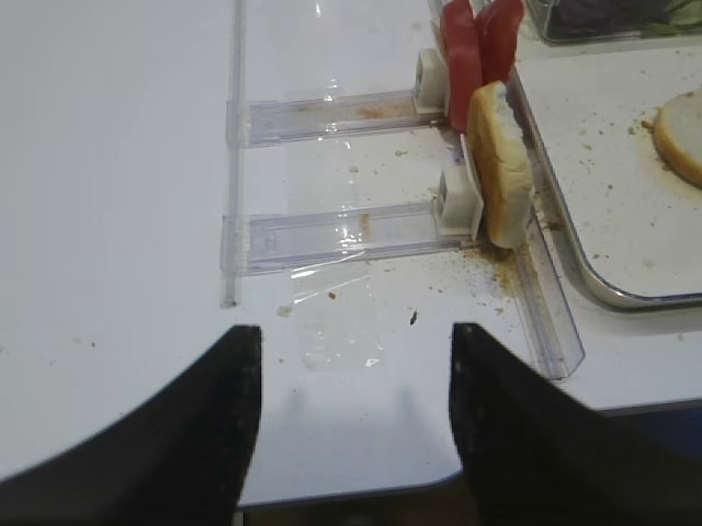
Of the spot at (x=77, y=304) and the spot at (x=329, y=135), the one in front from the camera's view is the spot at (x=77, y=304).
A string stretched from the spot at (x=157, y=473) to the spot at (x=329, y=135) would measure 328mm.
The spot at (x=135, y=244) appears at a camera distance of 333mm.
The range from the camera to the spot at (x=157, y=473) is 63mm.
The spot at (x=348, y=272) is at a depth of 316mm.
The depth of the spot at (x=463, y=393) is 107mm.
